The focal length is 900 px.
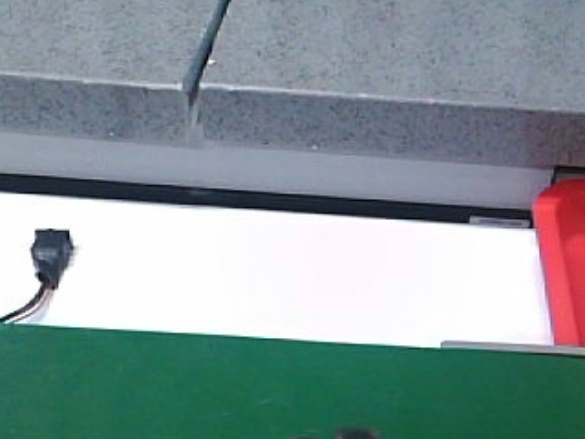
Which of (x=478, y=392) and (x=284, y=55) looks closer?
(x=478, y=392)

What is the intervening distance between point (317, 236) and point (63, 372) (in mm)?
216

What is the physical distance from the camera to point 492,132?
0.521 metres

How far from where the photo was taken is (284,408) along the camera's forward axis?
0.378 metres

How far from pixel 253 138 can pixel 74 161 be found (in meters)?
0.125

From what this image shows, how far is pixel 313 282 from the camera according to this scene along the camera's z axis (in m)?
0.535

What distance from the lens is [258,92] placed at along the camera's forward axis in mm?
524

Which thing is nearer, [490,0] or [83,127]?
[83,127]

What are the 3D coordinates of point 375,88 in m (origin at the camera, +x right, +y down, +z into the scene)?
(0.048, -0.076, 0.524)

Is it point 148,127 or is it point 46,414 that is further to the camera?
point 148,127

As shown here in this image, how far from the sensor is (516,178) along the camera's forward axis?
55.6cm

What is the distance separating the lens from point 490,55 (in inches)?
21.77

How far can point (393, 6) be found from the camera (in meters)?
0.604

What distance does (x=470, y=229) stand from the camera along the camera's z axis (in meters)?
0.571

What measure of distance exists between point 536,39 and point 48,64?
0.299 meters

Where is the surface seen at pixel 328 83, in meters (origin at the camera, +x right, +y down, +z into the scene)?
(0.021, -0.079, 0.527)

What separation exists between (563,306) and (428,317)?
7.7 cm

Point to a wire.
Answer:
(48,255)
